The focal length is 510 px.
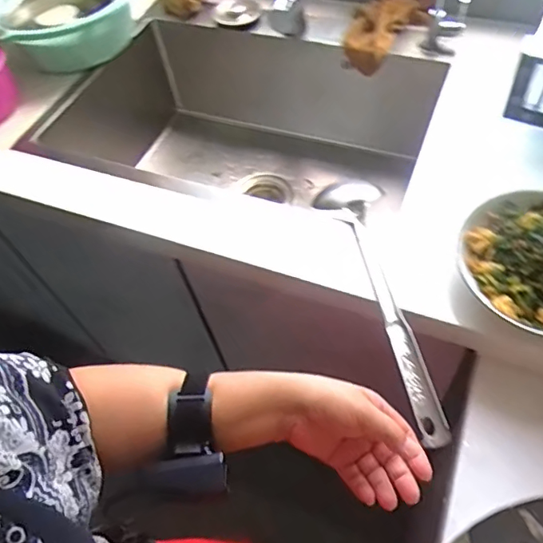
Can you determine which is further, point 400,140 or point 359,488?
point 400,140

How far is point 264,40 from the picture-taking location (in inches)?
37.88

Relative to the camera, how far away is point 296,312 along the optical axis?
63.8cm

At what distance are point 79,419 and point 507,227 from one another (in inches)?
17.98

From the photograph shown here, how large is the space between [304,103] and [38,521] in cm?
110.4

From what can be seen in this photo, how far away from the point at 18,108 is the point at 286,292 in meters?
0.495

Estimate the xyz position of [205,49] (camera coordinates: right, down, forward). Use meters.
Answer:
(-0.123, -0.416, 0.942)

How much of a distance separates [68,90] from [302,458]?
1.971m

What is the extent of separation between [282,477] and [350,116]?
5.656ft

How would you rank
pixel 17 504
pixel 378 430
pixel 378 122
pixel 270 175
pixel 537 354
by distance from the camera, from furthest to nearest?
pixel 378 122
pixel 270 175
pixel 537 354
pixel 378 430
pixel 17 504

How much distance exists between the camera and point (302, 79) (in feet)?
3.665

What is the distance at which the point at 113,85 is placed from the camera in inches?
34.63

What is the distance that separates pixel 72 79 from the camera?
0.811m

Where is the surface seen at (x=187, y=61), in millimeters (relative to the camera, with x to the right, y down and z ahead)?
(-160, -401, 957)

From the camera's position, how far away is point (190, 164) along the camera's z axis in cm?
99.8

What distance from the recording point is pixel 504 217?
55.9 centimetres

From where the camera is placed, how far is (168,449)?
41.9 cm

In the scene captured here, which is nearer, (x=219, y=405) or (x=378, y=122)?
(x=219, y=405)

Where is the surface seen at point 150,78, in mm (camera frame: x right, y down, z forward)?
(-229, -366, 956)

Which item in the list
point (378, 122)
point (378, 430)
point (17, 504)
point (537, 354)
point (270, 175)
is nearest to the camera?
point (17, 504)

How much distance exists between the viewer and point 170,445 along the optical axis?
42.0 centimetres

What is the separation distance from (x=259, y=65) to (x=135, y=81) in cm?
26.5

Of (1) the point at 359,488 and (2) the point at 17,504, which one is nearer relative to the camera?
(2) the point at 17,504
